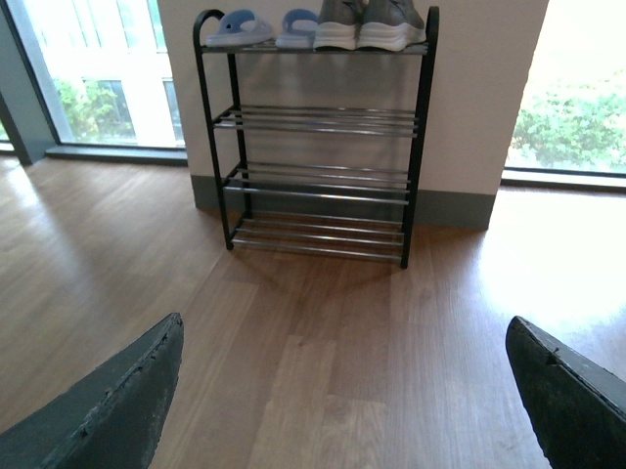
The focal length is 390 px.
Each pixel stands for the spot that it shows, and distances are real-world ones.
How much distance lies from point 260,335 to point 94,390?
76.7 cm

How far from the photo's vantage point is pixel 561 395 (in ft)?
0.261

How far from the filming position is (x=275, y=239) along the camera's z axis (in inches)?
43.89

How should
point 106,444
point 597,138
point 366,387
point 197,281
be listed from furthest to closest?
point 597,138 > point 197,281 > point 366,387 > point 106,444

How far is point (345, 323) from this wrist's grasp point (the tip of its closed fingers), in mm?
752

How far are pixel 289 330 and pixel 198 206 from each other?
671 millimetres

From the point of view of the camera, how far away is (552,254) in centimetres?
102.7

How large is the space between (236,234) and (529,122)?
1044 mm

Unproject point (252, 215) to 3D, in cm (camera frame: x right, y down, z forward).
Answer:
(-19.4, -7.5, 125.1)

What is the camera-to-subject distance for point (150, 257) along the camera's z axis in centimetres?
106.4

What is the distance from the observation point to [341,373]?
28.63 inches

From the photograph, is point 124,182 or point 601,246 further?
point 124,182

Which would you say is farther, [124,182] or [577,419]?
[124,182]

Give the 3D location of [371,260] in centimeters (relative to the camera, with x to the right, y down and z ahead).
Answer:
(15.1, 5.7, 102.2)

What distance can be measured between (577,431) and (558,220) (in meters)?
1.314

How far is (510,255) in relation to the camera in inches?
40.54

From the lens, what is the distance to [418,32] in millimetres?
782

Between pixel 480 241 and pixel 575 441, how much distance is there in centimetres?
109.2

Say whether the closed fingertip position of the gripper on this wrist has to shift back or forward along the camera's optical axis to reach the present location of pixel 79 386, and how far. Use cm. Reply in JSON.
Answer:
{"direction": "back", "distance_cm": 3.1}

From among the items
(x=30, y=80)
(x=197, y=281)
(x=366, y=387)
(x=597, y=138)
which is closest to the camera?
(x=366, y=387)

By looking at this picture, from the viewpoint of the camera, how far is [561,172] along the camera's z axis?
1.372m

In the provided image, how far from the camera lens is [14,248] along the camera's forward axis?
3.632ft

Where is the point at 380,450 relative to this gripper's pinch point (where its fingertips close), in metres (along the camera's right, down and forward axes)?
(0.098, 0.309, 0.503)

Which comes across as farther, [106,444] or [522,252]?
[522,252]

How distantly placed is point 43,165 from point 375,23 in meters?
1.519

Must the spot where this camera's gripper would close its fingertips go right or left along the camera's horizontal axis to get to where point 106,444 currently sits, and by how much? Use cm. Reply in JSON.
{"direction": "left", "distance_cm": 4.4}

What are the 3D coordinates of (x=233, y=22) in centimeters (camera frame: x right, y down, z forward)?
(-16.8, -45.5, 81.3)
